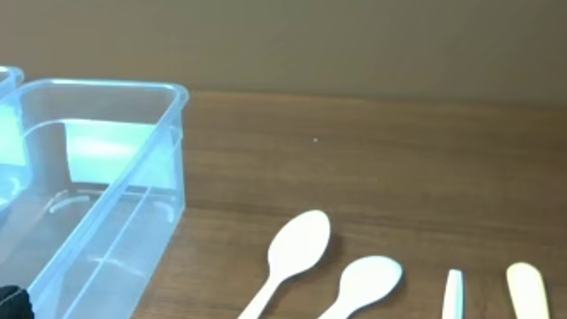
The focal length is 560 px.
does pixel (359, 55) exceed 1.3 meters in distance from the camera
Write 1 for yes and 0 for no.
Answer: 0
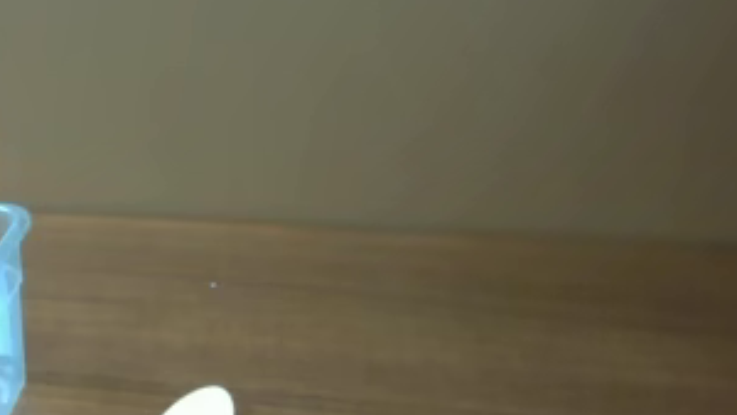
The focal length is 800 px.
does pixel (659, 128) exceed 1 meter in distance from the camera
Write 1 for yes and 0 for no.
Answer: 0
